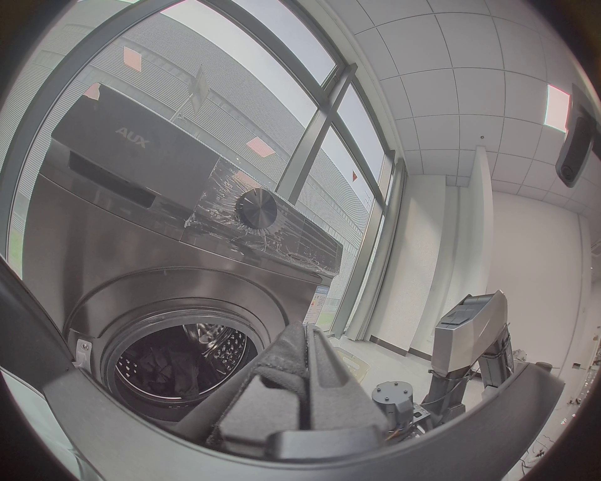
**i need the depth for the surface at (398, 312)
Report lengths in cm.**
193.1 cm

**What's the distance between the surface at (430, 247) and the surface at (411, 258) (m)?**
0.325 m

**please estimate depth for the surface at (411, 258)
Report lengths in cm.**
203.7 cm

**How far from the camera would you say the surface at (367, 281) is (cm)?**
208.0 cm

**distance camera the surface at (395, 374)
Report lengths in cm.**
118.2 cm

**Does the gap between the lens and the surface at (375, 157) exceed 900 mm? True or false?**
True

